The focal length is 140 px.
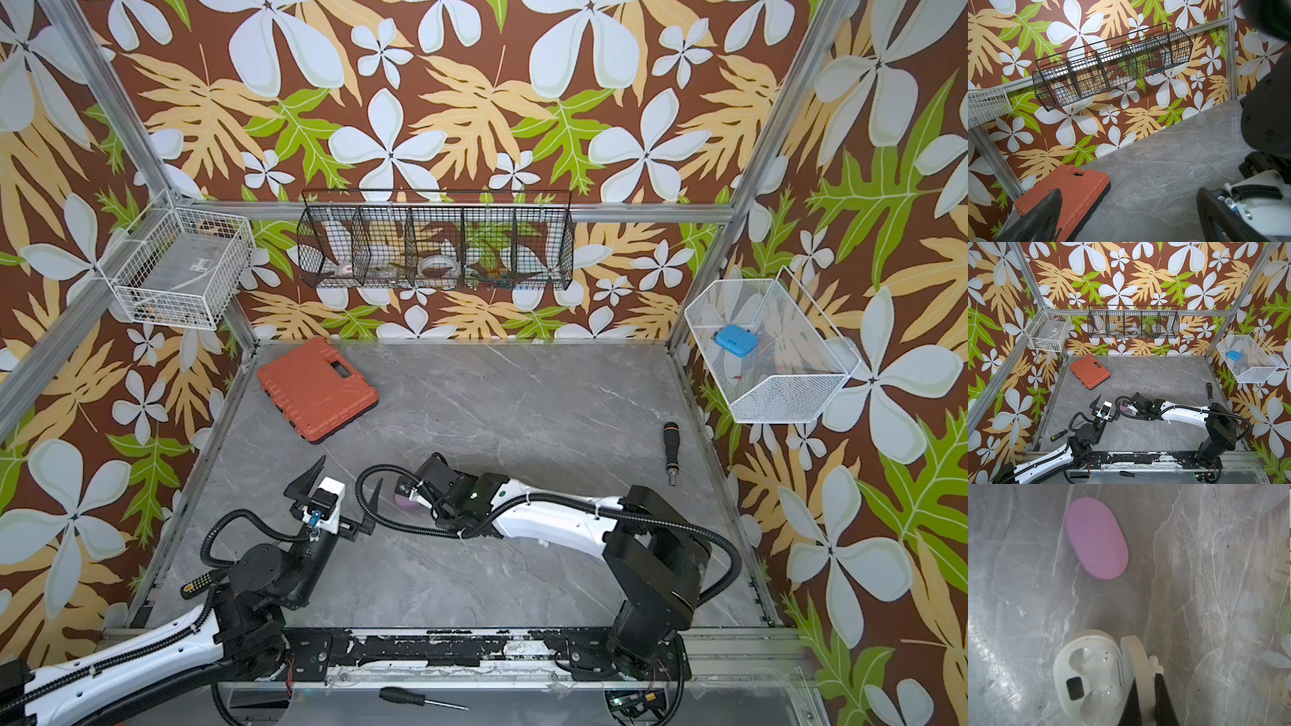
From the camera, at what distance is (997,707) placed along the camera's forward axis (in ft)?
0.412

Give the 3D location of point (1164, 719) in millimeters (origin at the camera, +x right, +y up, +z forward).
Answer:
(15, -45, 59)

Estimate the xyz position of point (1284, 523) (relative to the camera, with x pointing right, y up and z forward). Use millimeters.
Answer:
(361, 179, 288)

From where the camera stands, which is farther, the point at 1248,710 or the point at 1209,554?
the point at 1248,710

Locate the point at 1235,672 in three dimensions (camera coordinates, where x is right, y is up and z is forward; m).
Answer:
(0.214, -0.127, 0.265)

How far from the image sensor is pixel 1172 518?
0.552ft

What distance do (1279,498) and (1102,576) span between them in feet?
1.371

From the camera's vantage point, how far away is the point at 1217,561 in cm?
20.9

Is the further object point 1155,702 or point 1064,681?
point 1064,681

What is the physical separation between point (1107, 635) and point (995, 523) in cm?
10.9

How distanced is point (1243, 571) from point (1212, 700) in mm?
227

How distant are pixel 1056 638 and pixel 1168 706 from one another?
0.359 ft

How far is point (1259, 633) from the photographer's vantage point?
289mm

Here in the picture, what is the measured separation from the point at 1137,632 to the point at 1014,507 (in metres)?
0.145

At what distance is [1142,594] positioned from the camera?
0.537 feet

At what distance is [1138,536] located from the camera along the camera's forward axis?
0.154 meters

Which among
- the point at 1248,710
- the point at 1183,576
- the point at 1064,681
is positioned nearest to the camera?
the point at 1064,681

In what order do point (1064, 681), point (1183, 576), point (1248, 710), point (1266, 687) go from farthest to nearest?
1. point (1266, 687)
2. point (1248, 710)
3. point (1183, 576)
4. point (1064, 681)

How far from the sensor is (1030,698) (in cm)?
13.4

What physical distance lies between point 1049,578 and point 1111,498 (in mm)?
91

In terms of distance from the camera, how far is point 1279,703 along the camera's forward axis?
1.259ft

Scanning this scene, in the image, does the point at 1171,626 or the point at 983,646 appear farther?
the point at 1171,626

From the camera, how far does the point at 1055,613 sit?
133 millimetres
